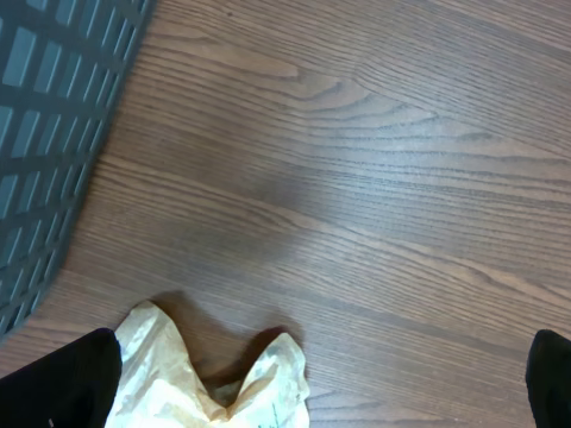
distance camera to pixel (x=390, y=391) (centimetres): 38
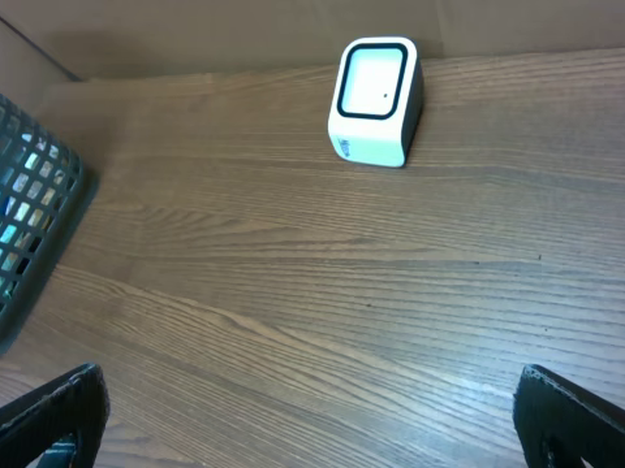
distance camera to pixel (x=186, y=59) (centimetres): 73
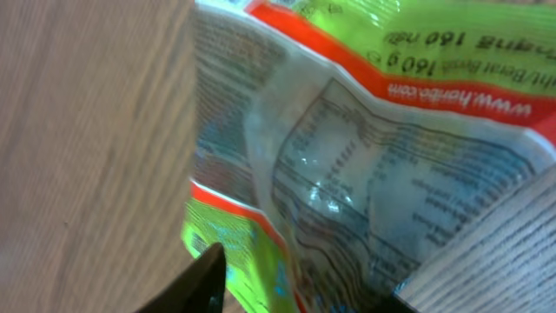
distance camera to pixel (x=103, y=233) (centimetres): 22
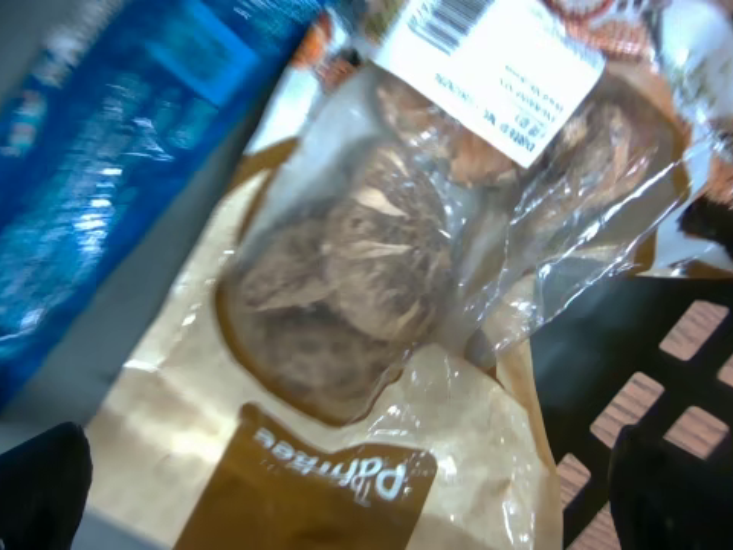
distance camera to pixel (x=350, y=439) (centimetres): 15
